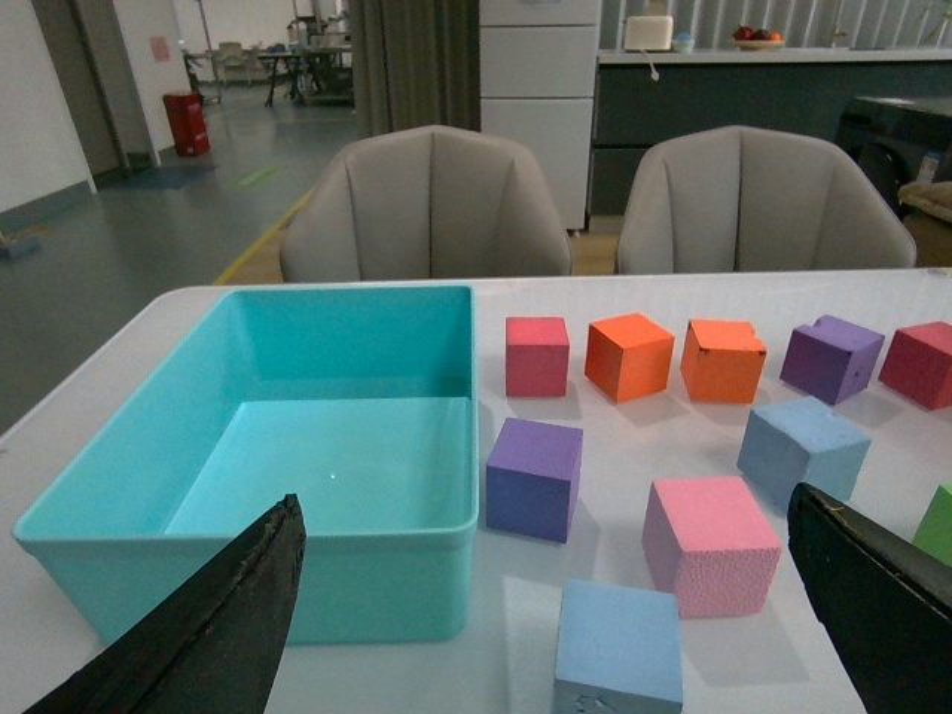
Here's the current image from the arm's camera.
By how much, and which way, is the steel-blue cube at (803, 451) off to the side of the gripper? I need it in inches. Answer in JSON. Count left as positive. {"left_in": -8.7}
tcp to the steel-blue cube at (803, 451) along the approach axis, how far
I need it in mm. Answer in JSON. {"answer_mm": 250}
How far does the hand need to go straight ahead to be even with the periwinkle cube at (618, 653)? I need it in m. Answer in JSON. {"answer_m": 0.097}
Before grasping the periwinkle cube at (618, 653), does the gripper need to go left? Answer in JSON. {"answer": false}
